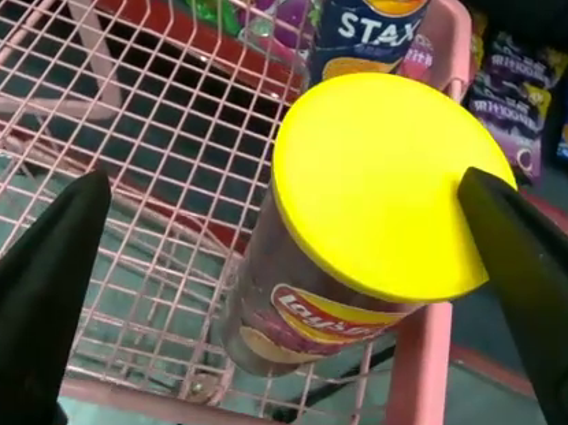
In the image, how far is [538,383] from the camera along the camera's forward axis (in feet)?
0.307

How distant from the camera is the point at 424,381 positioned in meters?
0.204

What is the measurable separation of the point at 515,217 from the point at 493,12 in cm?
68.9

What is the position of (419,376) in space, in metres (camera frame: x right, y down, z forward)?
(0.061, 0.074, 0.207)

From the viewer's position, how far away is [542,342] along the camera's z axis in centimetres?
9.3

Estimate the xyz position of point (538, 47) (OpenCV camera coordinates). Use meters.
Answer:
(0.350, -0.229, 0.635)

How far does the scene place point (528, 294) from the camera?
0.097 meters

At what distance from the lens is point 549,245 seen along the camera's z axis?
0.100m

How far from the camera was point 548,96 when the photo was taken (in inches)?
23.55

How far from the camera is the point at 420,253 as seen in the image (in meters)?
0.119

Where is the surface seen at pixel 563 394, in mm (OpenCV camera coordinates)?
(52, 34, 87)

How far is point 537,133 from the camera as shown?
0.569 meters

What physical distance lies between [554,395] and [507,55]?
62.5 centimetres

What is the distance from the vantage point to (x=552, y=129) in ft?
1.966
